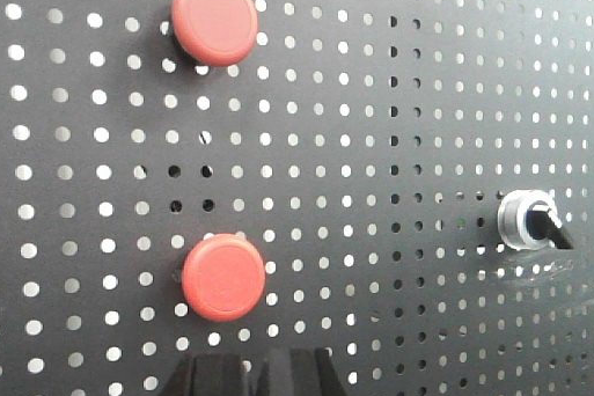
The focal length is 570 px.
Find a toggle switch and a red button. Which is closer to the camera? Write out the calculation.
Toggle switch: pixel (529, 222), depth: about 33.8 cm
Red button: pixel (224, 276), depth: about 25.4 cm
Comparison: 25.4 < 33.8
Answer: red button
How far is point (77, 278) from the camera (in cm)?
24.6
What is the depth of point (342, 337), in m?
0.310
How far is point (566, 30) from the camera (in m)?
0.372
